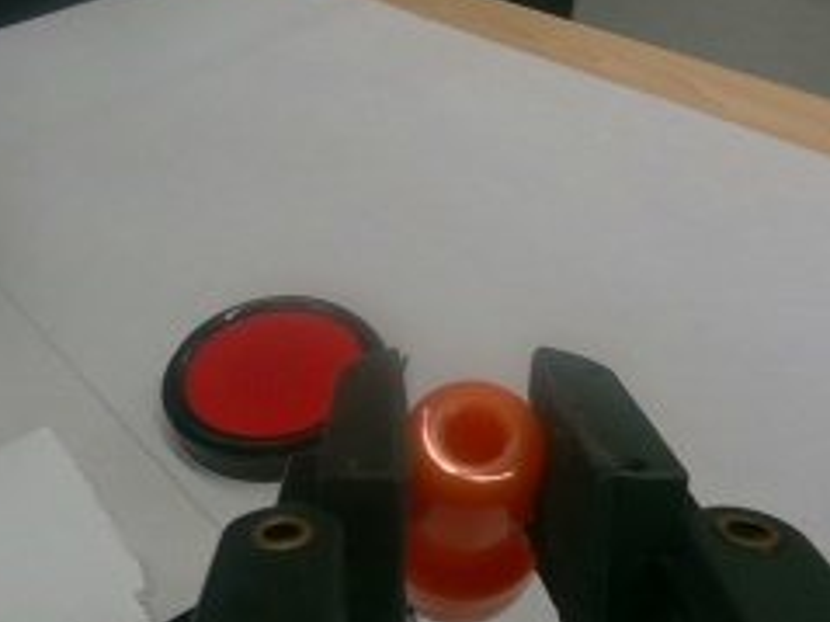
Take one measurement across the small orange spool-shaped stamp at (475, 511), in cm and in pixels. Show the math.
Physical size ≈ 3.0 cm
Edge pixels: (472, 621), (479, 381)
Apparent size = sqrt((479 - 472)^2 + (621 - 381)^2) = 240 px
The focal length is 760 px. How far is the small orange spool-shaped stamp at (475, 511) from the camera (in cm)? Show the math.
Distance = focal length * physical size / apparent size = 760 * 3.0 / 240 = 9.5 cm
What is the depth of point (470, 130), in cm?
36.1
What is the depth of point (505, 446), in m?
0.09
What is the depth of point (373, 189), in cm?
32.8
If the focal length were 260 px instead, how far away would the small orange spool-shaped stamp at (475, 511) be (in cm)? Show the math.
Distance = focal length * physical size / apparent size = 260 * 3.0 / 240 = 3.2 cm
